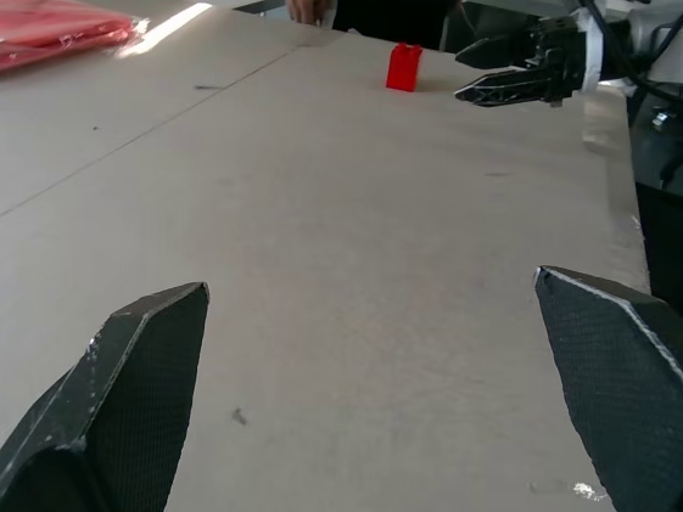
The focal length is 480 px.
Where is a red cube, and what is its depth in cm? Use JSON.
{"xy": [403, 67], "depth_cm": 51.1}
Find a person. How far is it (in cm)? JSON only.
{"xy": [378, 0], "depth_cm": 86.4}
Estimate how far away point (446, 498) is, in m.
0.19
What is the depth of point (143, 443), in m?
0.07
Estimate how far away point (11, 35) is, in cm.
50.6
